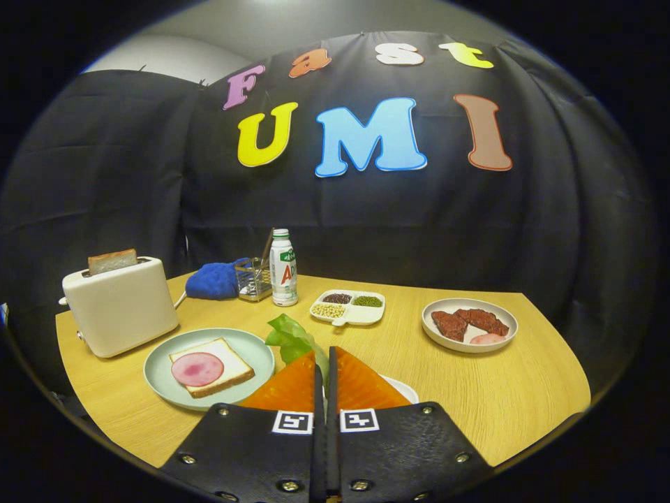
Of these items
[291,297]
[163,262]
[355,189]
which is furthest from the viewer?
[163,262]

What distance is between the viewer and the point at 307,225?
2.502 ft

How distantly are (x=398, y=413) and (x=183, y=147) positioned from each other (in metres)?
1.350

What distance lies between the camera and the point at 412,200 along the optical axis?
0.605 m

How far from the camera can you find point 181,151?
876mm

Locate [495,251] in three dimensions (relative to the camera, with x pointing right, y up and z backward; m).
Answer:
(0.438, 0.006, -0.516)

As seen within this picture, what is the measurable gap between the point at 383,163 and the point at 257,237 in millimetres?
555

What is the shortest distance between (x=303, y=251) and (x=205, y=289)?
36.6 centimetres

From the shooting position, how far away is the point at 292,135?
0.736 m

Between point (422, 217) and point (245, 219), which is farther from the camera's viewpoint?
point (245, 219)

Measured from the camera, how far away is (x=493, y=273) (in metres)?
0.526

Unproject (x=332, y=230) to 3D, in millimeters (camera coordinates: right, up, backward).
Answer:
(-8, 76, -727)

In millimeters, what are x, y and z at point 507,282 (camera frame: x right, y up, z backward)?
(489, -94, -509)

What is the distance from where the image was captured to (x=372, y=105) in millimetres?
606

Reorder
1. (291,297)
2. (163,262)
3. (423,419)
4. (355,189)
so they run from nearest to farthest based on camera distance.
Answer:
(423,419), (291,297), (355,189), (163,262)

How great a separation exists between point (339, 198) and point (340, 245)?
170mm

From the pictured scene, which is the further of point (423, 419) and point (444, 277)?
point (444, 277)

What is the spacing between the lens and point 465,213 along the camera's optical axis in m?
0.539

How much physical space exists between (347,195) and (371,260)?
0.789 ft

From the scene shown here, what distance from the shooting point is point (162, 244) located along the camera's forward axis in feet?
2.913

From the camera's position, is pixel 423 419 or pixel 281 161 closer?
pixel 423 419

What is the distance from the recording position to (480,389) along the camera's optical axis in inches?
7.73

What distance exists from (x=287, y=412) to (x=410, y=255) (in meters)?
0.616
